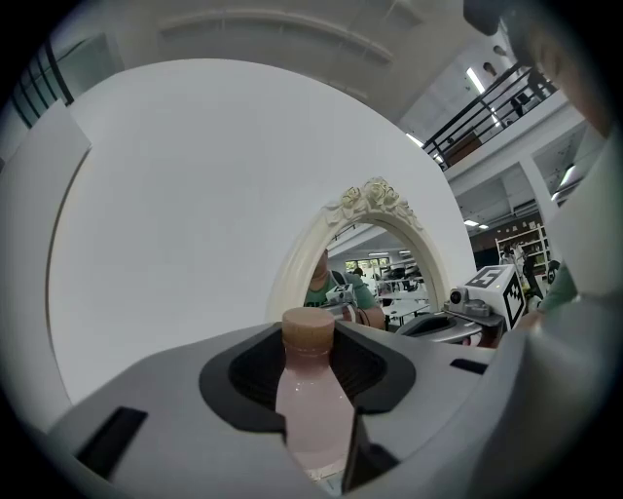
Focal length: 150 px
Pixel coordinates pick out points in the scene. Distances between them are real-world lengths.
Q: distance between the point at (x=218, y=214) and the point at (x=310, y=177)? Tell me briefly.
roughly 195 millimeters
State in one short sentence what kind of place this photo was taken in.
It was taken in a large indoor workspace with white walls and an upper level with railings.
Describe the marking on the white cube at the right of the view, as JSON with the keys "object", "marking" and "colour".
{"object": "white cube", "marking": "square fiducial-style pattern", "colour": "black"}
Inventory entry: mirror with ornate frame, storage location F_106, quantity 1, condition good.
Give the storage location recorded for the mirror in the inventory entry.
Location F_106
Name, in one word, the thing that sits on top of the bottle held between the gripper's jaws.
Cap
